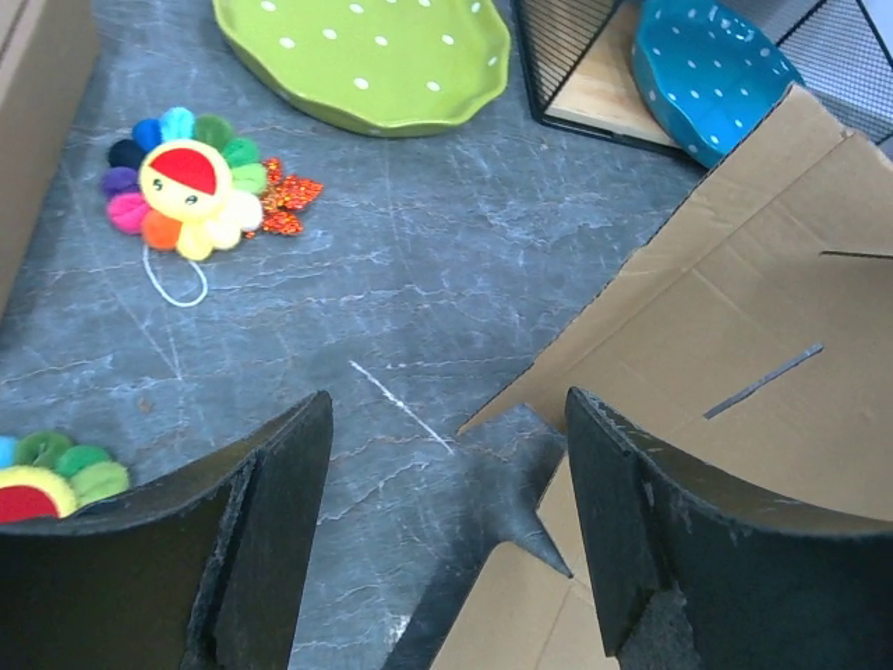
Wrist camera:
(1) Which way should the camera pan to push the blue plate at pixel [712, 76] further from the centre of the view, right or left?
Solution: left
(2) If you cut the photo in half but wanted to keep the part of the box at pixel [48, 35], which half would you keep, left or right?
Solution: left
